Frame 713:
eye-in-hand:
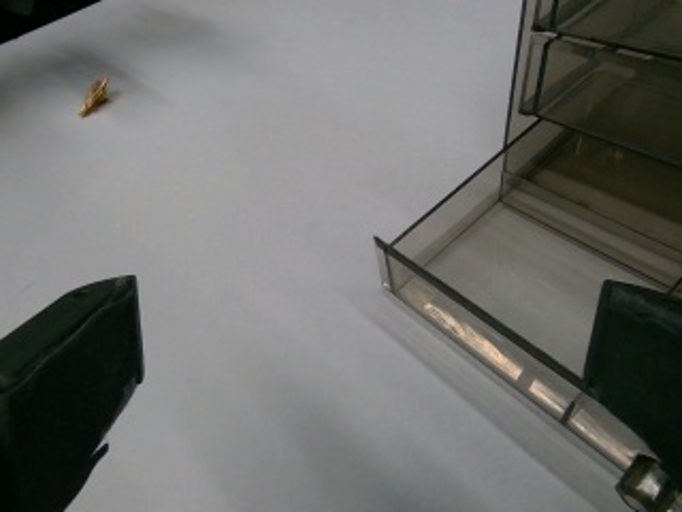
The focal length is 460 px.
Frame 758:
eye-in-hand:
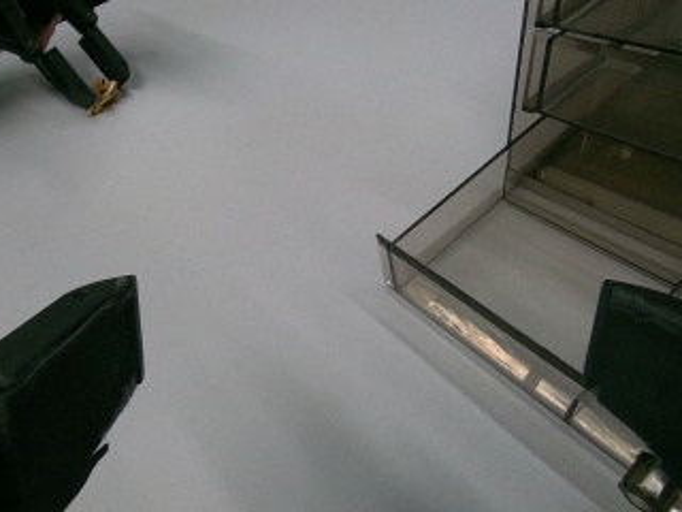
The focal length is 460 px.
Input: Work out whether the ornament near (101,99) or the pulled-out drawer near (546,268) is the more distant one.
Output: The ornament.
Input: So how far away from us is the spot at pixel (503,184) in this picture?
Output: 20.6cm.
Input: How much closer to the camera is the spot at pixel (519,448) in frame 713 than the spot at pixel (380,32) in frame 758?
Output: 18.1cm.
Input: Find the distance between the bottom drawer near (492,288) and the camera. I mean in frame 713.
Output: 18.1cm.
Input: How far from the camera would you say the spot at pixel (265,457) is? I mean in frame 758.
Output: 15.4cm.
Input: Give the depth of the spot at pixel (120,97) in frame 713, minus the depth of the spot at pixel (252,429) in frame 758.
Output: 17.7cm.
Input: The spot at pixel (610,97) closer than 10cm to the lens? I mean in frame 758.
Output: No.
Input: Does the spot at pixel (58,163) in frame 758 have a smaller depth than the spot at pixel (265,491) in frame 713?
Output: No.
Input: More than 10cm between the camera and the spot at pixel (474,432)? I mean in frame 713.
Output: Yes.
